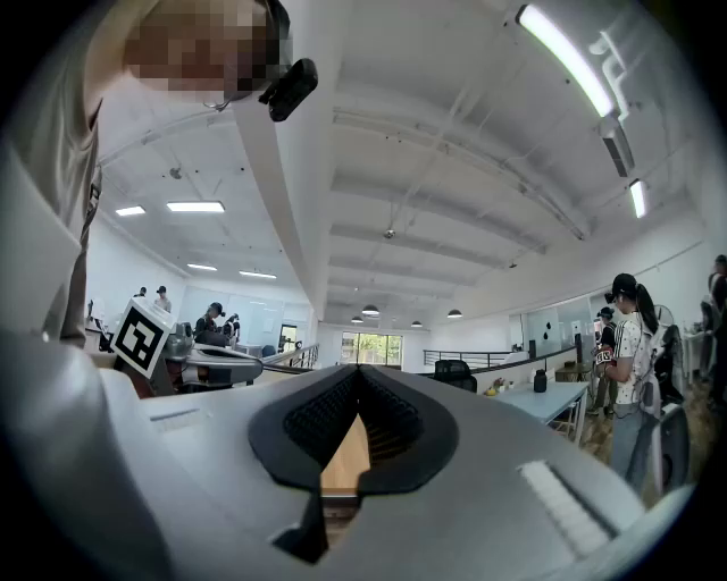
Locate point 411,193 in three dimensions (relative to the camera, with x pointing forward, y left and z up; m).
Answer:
(2.553, -0.801, 1.462)

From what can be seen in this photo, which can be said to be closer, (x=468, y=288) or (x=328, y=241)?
(x=328, y=241)

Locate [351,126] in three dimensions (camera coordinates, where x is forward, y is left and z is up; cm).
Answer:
(147.9, 11.9, 170.5)

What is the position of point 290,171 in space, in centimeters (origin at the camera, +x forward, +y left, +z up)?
(98.2, 48.4, 74.6)

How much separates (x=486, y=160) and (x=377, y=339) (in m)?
5.69

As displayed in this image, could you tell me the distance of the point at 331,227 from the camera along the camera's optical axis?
380.3 cm

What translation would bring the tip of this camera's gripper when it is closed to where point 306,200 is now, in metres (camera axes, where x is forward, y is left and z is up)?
(1.427, 0.542, 0.861)

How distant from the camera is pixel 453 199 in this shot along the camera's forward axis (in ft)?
8.68

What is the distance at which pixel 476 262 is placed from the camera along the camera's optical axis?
14.309ft

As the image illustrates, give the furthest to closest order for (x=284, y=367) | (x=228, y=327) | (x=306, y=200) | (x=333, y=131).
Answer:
1. (x=228, y=327)
2. (x=333, y=131)
3. (x=306, y=200)
4. (x=284, y=367)

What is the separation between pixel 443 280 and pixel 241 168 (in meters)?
5.91

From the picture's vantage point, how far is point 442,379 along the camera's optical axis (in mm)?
1209

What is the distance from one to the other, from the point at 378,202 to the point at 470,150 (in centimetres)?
174.1

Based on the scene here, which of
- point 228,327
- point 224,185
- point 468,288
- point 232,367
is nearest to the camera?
point 232,367

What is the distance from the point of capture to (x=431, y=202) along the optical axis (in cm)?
277.4

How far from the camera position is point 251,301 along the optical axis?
504.0 cm

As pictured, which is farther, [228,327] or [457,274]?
[457,274]

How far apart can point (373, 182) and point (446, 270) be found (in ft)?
12.66

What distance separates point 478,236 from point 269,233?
495.7 centimetres

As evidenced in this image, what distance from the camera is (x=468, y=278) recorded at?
5.49m

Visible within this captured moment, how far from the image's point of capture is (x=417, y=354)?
5921 mm

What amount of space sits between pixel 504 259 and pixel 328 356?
21.460 ft

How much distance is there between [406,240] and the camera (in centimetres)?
408.3

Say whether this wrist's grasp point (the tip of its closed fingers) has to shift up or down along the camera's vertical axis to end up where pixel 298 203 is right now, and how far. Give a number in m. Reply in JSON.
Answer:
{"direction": "up", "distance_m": 0.725}

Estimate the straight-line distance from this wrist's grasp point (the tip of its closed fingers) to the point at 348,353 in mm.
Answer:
6050

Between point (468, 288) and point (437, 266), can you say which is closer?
point (437, 266)

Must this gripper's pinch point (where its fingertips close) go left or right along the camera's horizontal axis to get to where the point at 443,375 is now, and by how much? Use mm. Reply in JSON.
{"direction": "right", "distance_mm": 665}
